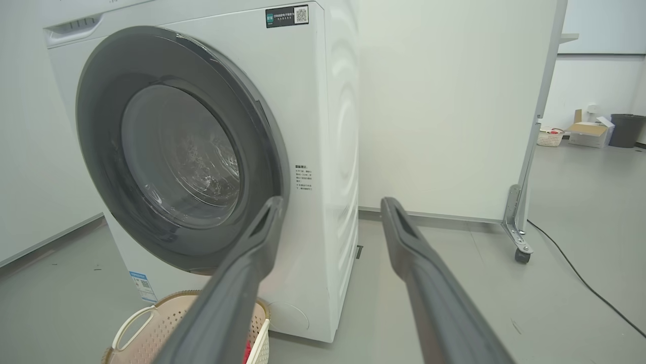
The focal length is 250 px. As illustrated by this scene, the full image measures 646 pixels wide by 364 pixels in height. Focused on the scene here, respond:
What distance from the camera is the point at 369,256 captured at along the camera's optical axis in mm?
939

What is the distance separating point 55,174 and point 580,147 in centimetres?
395.6

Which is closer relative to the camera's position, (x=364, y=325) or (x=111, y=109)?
(x=111, y=109)

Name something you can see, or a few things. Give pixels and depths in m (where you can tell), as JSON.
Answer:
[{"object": "dark bin", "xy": [626, 128]}, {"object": "basket", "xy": [147, 334], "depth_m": 0.545}, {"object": "cardboard box", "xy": [587, 133], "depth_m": 2.372}, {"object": "door", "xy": [177, 152], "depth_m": 0.548}, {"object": "black cable", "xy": [584, 282]}]

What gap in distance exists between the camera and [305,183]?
0.448 metres

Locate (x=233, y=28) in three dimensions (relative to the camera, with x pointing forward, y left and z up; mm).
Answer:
(370, 134, 267)

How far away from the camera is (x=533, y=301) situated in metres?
0.683

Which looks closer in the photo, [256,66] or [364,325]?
[256,66]

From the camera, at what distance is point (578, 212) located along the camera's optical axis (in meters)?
1.116

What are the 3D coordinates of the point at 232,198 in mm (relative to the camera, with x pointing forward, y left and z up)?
(535, 194, 8)

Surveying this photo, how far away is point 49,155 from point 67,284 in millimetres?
575

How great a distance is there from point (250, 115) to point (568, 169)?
2328mm

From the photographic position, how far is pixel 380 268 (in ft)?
2.878

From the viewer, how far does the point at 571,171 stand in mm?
1662

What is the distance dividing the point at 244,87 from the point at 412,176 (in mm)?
804

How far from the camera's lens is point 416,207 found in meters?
1.050

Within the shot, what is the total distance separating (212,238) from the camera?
52.8cm

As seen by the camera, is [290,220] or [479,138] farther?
[479,138]
